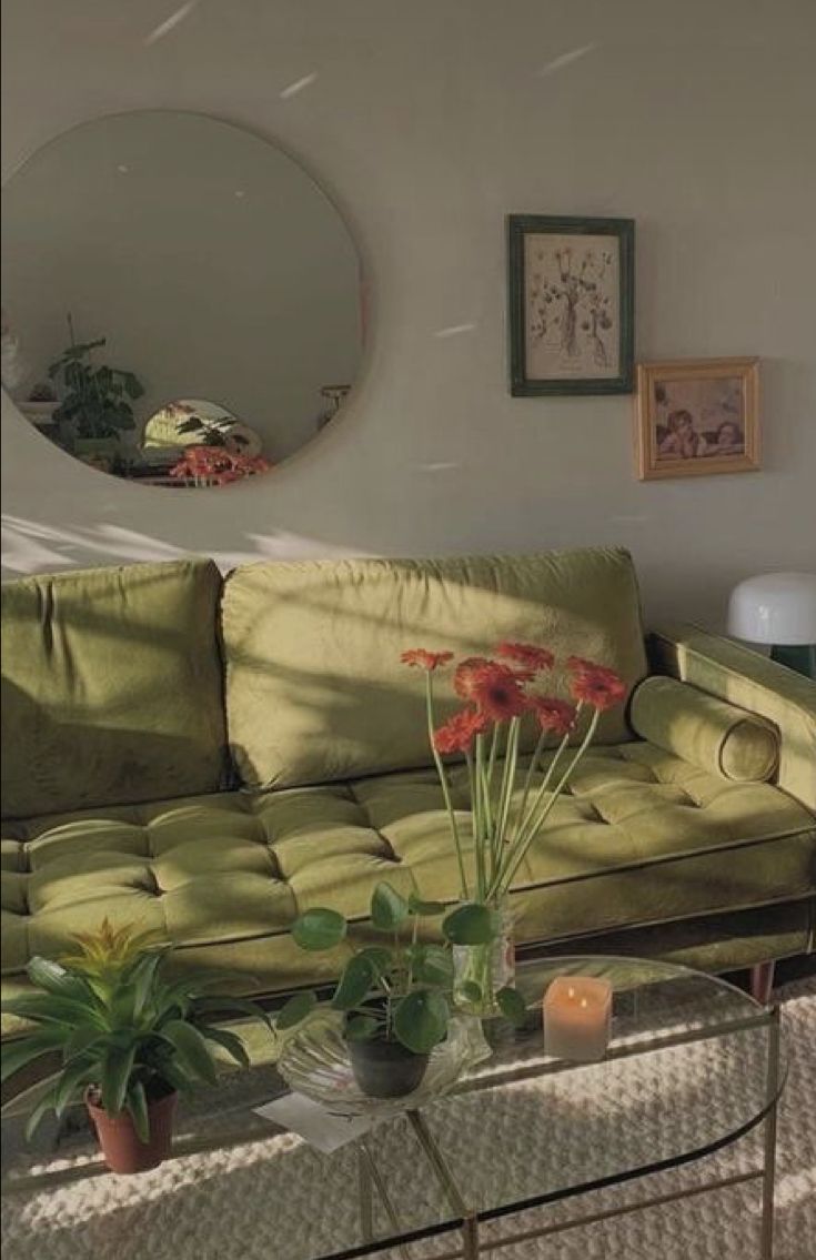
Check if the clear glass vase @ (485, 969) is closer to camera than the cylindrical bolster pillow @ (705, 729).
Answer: Yes
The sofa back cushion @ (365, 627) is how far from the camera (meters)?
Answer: Roughly 3.42 m from the viewpoint.
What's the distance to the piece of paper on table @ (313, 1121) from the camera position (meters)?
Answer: Roughly 2.68 m.
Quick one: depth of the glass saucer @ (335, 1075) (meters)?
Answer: Roughly 2.70 m.
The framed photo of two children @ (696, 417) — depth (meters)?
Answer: 4.08 m.
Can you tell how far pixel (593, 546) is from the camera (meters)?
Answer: Around 3.95 m.
